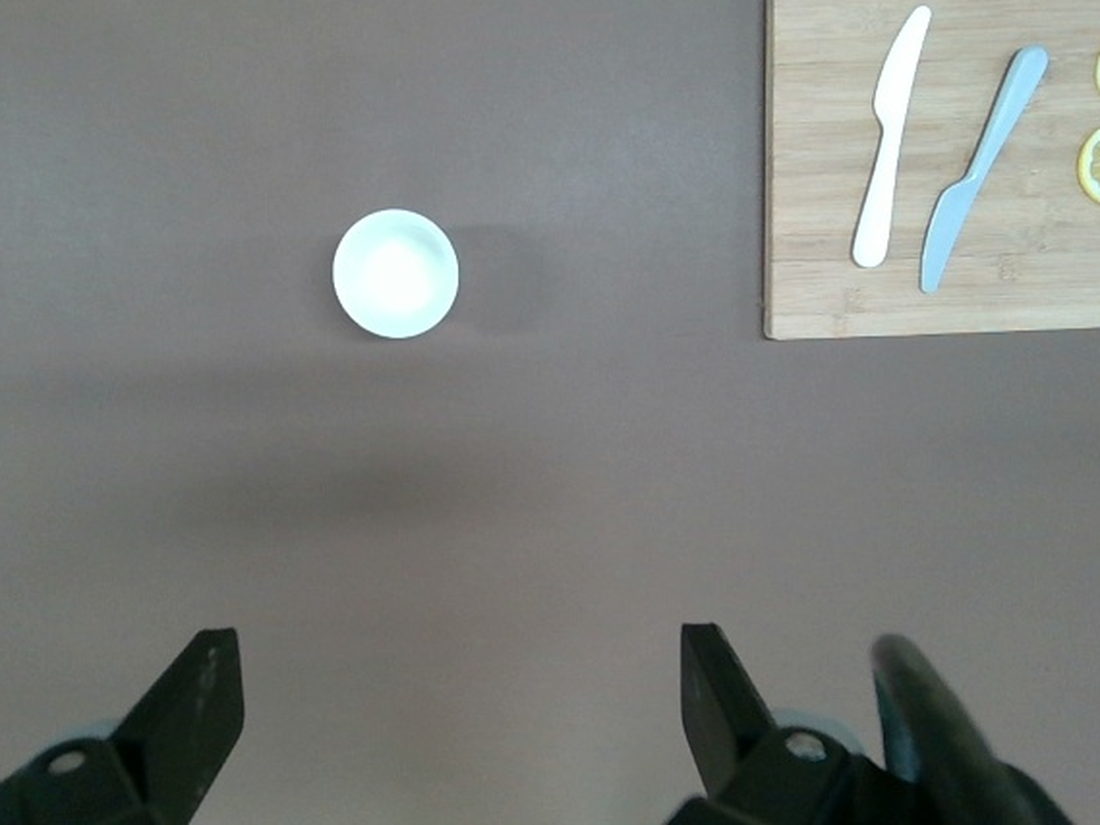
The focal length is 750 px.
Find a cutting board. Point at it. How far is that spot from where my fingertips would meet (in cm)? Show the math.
Where the fingertips would meet: at (460, 636), depth ≈ 16.4 cm
Cutting board: at (1035, 263), depth ≈ 51.8 cm
Forward = object depth − fingertip depth = 51.8 − 16.4 = 35.4 cm
Right of the fingertips ≈ 37.8 cm
Down from the fingertips ≈ -13.0 cm
Distance = √(forward² + right² + down²) = √(35.4² + 37.8² + (-13.0)²) = 53.4 cm
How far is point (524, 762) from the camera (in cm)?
58.5
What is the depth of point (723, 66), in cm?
51.0
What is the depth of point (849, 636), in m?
0.570
